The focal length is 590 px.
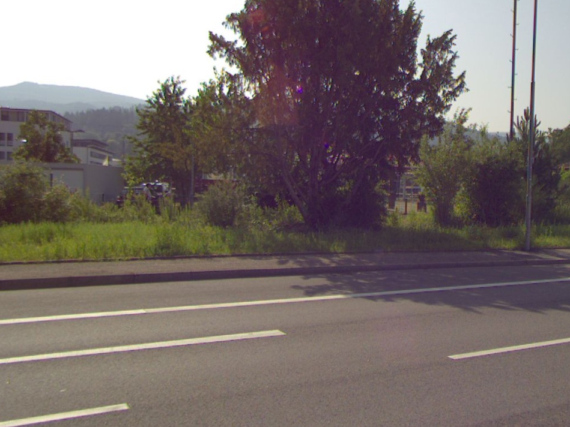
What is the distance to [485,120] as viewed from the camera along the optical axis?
23.6m

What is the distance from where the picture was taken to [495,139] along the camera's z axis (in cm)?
2045

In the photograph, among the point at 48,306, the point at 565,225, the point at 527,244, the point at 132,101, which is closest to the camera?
the point at 48,306

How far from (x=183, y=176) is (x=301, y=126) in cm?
2013

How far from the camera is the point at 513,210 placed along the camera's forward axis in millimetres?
20657

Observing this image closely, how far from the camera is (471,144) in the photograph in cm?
2036

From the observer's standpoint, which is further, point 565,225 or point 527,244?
point 565,225

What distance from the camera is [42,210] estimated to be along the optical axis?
15.5m

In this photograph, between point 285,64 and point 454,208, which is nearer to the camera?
point 285,64

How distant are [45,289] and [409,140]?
11.6 meters

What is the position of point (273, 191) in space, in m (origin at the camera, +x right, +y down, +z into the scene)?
(-0.31, -0.66, 18.26)

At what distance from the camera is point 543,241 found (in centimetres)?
1609

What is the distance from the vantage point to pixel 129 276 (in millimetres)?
10789

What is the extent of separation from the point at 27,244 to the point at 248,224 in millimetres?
6053

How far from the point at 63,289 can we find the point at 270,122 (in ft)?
25.9

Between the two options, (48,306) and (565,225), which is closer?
(48,306)

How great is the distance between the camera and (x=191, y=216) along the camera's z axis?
18.4 metres

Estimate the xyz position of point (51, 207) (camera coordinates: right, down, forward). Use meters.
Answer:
(-5.62, -0.15, 15.19)

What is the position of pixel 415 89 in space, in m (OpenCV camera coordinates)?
(3.66, -3.36, 16.25)

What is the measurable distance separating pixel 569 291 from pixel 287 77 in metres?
9.62

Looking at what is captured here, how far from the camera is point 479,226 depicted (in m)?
16.5

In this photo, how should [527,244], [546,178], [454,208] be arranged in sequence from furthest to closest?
[546,178]
[454,208]
[527,244]

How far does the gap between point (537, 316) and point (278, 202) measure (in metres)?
14.8
